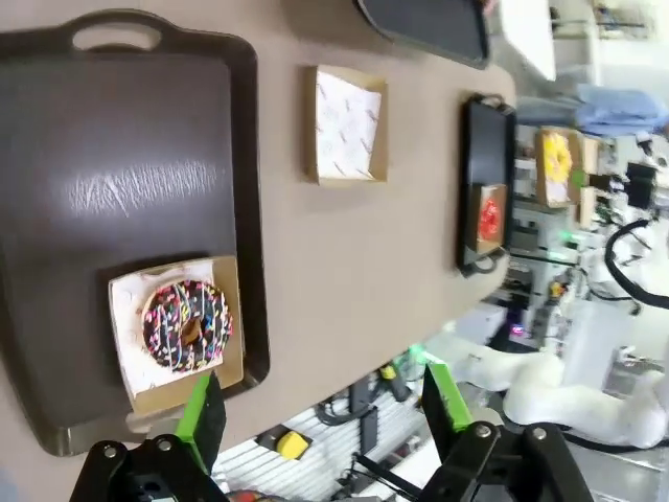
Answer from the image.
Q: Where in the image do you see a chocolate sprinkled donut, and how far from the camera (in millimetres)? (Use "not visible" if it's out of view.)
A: (186, 325), 334 millimetres
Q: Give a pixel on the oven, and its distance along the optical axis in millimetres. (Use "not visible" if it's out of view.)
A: not visible
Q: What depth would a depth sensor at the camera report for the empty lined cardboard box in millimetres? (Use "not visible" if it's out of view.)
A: 486 millimetres
